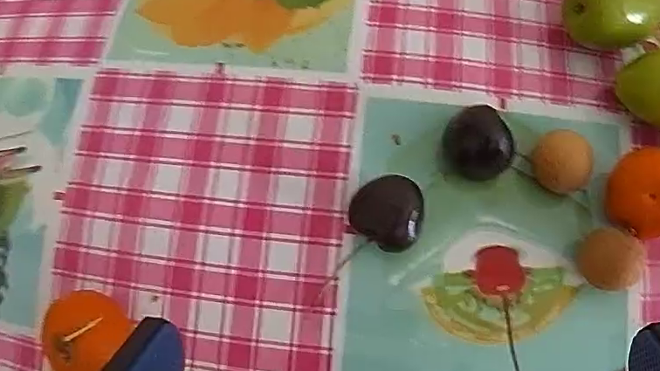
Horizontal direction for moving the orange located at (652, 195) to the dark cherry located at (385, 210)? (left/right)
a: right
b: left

b

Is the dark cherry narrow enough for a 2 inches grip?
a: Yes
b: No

a

